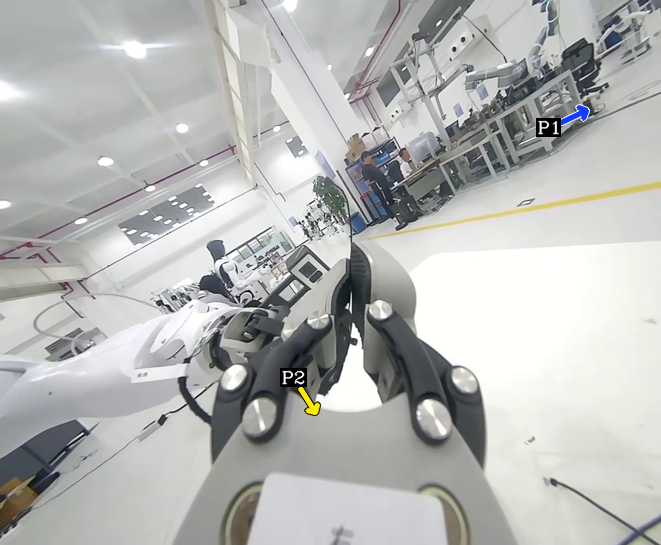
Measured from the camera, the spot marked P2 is six centimetres away.
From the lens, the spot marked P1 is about three hundred thirty-nine centimetres away.
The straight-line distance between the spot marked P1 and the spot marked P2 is five hundred twenty-nine centimetres.
